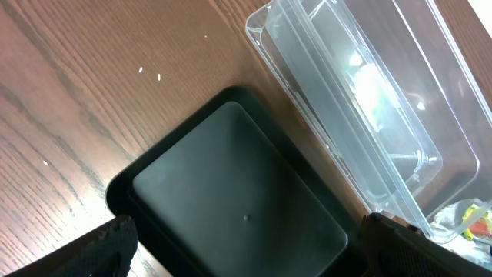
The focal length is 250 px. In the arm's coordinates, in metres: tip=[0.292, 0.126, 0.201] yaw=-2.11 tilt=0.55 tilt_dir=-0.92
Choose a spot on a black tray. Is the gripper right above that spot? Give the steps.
Black tray: pixel (233, 207)
Where the gripper would land: (207, 176)
Offset right in the picture ~ 0.031 m
Offset up in the picture ~ -0.038 m
Picture right, in the arm's axes = (cos(yaw), sin(yaw)) = (cos(-2.11), sin(-2.11)) = (-0.513, -0.858)
Picture up, in the arm's axes = (-sin(yaw), cos(yaw)) = (0.858, -0.513)
Move = offset right * picture right + offset up * picture up = 0.031 * (-0.513, -0.858) + (-0.038) * (0.858, -0.513) = (-0.049, -0.007) m
Target = tip + move = (0.292, 0.126) + (-0.049, -0.007) = (0.243, 0.119) m
Distance to move = sqrt((-0.049)**2 + (-0.007)**2) = 0.049 m
Lined up (within 0.02 m)? 0.049 >= 0.02, so no
